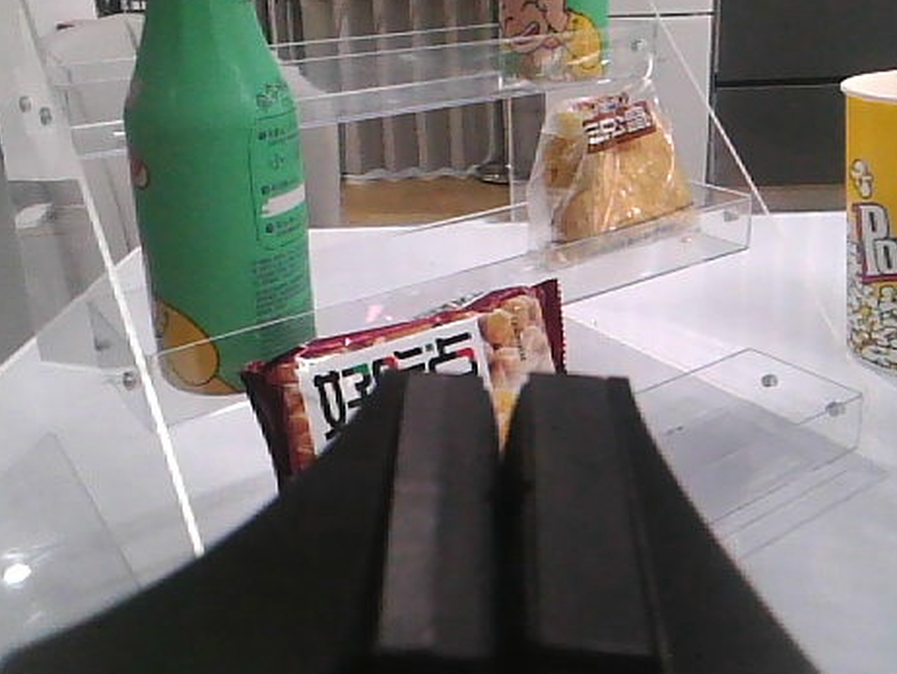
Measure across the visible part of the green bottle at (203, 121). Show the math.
Actual size ≈ 6.3 cm
Endpoints: (125, 132), (295, 110)
Size in pixels = √((295 − 125)² + (132 − 110)²) = 171 px
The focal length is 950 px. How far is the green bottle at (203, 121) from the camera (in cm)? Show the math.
Depth = focal length × actual size ÷ size in pixels = 950 × 6.3 ÷ 171 = 35.0 cm
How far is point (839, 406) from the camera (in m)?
0.55
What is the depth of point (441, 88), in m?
0.51
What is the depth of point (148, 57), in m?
0.36
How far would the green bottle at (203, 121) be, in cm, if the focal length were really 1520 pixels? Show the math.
Depth = focal length × actual size ÷ size in pixels = 1520 × 6.3 ÷ 171 = 56.0 cm
